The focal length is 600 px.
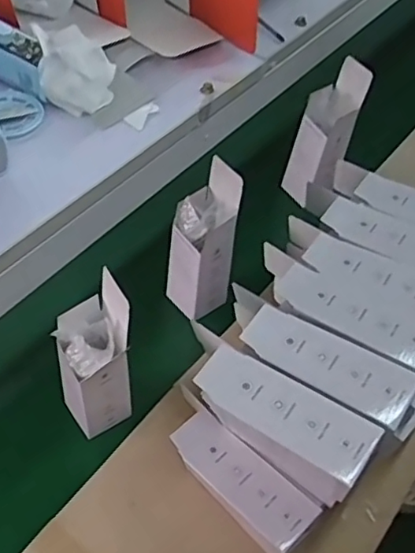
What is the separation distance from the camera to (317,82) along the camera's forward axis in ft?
3.414

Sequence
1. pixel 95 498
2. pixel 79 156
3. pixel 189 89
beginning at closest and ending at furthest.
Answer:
pixel 79 156 → pixel 189 89 → pixel 95 498

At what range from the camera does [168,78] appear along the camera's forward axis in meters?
0.541

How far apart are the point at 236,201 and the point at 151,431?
33.7 cm

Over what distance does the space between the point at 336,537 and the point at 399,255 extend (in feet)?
1.214

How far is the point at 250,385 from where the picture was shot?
0.638m

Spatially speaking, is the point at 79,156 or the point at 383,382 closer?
the point at 79,156

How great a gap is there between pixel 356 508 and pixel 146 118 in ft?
1.855

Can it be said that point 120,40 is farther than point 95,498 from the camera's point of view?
No

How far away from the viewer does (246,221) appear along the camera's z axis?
47.08 inches

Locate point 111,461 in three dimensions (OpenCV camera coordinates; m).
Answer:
(-0.123, 0.238, 0.741)

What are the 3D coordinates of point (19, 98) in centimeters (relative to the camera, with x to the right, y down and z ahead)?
(-15.4, -14.4, 49.5)

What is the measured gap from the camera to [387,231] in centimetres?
80.6

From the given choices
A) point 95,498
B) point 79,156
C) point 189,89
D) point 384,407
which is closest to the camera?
point 79,156

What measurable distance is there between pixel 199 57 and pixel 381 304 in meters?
0.349

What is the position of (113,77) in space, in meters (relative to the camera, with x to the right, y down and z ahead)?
(-0.080, -0.167, 0.520)

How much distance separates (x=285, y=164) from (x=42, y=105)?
2.281ft

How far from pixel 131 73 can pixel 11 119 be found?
0.388 feet

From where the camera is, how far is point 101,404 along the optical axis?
74.0cm

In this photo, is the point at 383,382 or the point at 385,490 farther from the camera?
the point at 385,490

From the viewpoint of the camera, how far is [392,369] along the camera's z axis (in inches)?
25.67

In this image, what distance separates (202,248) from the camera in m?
0.851

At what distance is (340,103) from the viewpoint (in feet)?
3.490
